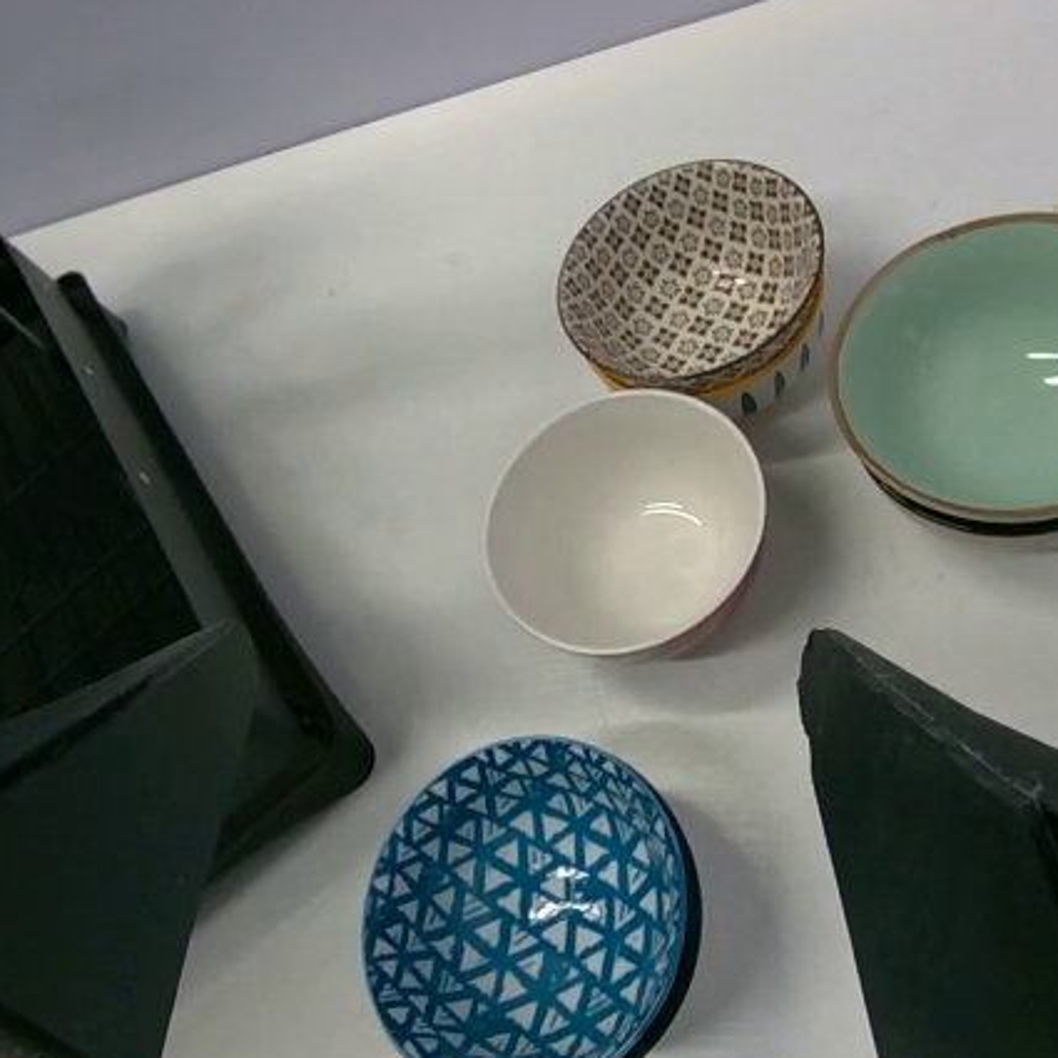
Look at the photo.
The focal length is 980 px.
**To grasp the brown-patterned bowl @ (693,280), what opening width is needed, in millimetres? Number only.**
116

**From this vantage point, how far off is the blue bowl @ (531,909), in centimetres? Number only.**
37.1

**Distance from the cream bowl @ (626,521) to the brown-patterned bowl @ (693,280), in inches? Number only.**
5.0

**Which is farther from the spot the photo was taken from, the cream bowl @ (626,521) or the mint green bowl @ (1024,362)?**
cream bowl

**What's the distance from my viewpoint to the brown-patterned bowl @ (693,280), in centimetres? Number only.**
47.2

